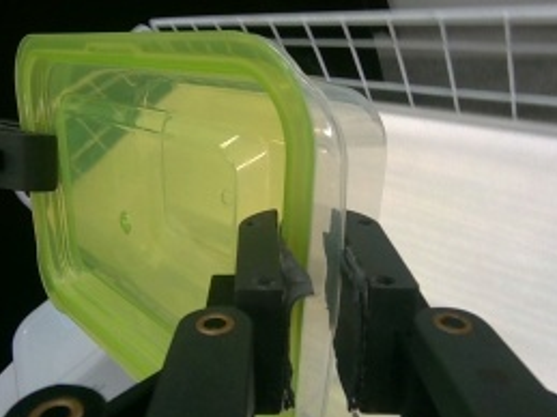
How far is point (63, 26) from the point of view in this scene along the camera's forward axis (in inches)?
42.54

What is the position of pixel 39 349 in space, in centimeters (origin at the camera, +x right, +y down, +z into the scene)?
(-23.4, 13.8, 44.7)

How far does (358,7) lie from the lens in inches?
64.44

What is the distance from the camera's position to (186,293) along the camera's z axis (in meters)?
0.200

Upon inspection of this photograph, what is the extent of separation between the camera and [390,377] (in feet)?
0.247

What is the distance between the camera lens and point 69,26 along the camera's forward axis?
109.1cm

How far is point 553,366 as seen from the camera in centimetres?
30.7

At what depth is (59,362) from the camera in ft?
1.396

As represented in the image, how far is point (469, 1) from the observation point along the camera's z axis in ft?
5.639

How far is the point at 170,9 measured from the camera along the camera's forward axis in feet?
4.079
